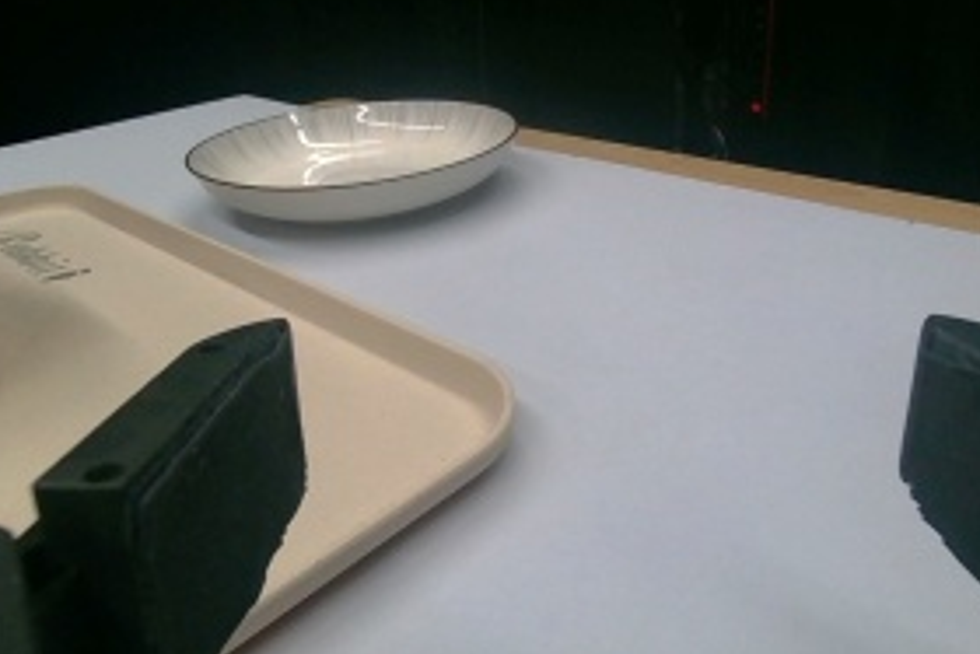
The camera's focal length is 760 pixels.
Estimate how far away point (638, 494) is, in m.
0.20
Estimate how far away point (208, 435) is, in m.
0.07
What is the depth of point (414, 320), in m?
0.29
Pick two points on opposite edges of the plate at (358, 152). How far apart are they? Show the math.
Physical span: about 16.5 cm
Edges: (187, 167), (505, 156)
Span in the image = sqrt((505 - 187)^2 + (167 - 156)^2) = 318 px
